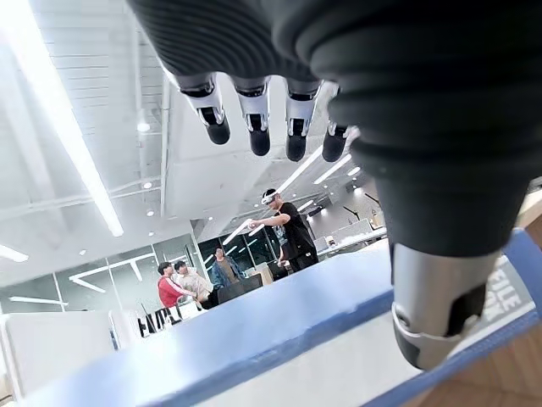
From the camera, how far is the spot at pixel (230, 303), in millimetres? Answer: I'd say 176 mm.
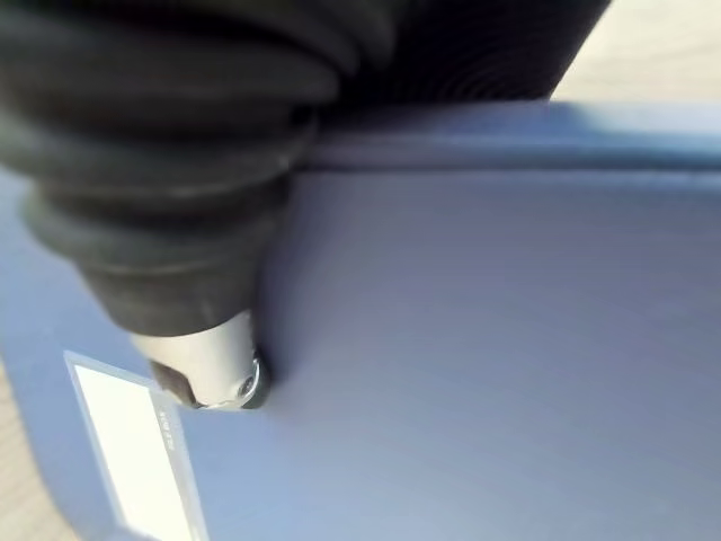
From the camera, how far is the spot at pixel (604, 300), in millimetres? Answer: I'd say 74 mm.
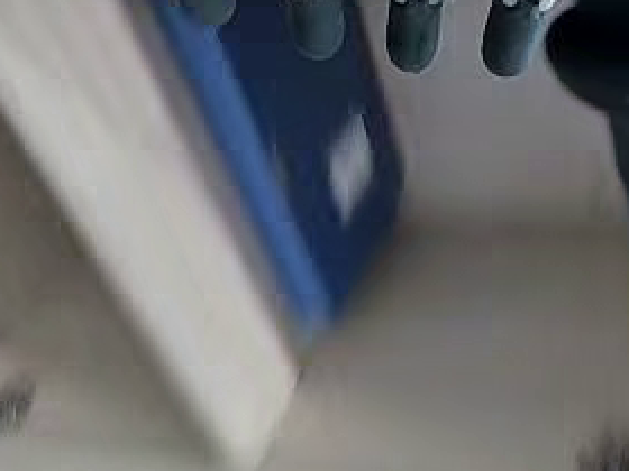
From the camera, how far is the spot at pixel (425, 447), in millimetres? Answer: I'd say 509 mm.
